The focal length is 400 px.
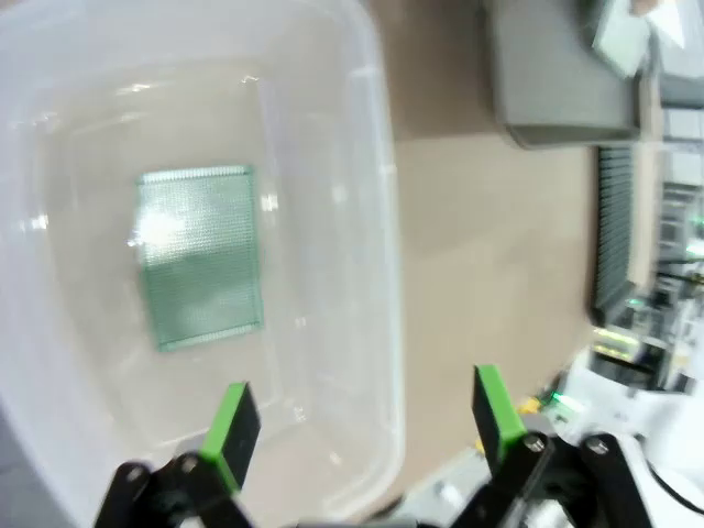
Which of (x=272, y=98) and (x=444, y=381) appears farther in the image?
(x=444, y=381)

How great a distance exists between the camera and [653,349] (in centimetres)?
211.3

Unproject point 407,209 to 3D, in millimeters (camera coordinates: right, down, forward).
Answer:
(50, -54, 354)

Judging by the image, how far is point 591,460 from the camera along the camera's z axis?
0.088 metres

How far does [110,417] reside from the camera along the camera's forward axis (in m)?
0.240

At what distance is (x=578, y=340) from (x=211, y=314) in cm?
62.2

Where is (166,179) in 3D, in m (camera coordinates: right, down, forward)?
(-0.122, -0.059, 0.238)

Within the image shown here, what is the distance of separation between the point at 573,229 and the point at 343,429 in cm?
43.8

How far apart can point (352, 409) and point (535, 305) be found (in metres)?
0.333

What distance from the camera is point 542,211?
47.7 centimetres

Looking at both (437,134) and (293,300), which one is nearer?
(293,300)

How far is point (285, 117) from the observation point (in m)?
0.275

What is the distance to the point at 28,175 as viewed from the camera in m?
0.186

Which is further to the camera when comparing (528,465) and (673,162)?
(673,162)

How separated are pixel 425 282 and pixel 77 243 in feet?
0.989

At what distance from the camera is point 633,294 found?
0.669 m

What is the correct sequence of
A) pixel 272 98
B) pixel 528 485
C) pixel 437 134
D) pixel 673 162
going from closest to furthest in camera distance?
pixel 528 485 < pixel 272 98 < pixel 437 134 < pixel 673 162

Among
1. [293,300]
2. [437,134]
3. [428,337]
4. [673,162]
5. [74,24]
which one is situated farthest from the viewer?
[673,162]

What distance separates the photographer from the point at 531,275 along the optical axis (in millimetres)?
491

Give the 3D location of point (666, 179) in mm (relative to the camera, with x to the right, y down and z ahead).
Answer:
(2372, -680, 2293)

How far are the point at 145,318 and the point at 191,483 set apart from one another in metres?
0.184

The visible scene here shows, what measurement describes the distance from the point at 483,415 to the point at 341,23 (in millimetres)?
194

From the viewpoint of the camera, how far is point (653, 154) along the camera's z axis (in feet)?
2.340
